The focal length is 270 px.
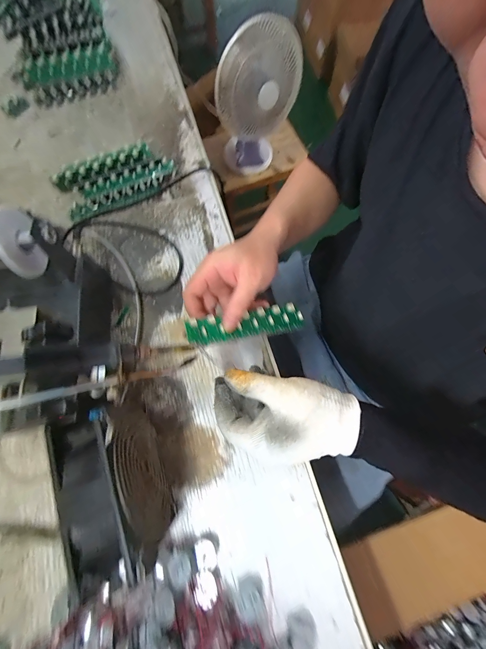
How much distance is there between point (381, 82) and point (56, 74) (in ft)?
1.641

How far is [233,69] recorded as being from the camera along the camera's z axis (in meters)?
0.546

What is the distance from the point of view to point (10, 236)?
24.2 centimetres

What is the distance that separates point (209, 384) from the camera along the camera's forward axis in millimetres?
324

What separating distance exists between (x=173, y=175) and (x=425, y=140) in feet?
1.054

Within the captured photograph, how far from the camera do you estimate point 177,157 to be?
1.391 ft

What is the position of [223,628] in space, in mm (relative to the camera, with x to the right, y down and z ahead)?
(-18, 274, 239)

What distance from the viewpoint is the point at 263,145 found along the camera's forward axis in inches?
31.09

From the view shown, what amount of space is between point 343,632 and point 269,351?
27.9cm

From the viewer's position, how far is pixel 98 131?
0.434m

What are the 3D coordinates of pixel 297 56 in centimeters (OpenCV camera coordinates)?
(11.7, -57.8, 57.3)

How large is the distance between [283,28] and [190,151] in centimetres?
36.2

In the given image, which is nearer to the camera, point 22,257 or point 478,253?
point 478,253

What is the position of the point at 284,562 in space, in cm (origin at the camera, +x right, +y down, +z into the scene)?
(4.2, 24.1, 26.9)

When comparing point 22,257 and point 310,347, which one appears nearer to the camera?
point 22,257

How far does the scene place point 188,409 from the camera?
31.7 centimetres

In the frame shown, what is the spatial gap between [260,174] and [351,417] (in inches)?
30.70

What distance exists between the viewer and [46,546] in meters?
0.275

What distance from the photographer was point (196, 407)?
0.317m

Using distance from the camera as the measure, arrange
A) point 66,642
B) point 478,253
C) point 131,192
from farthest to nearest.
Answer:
1. point 131,192
2. point 66,642
3. point 478,253

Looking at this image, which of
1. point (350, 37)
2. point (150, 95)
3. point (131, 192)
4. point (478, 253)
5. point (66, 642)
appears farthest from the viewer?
point (350, 37)

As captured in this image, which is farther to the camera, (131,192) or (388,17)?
(131,192)

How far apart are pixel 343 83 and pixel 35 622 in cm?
179.4
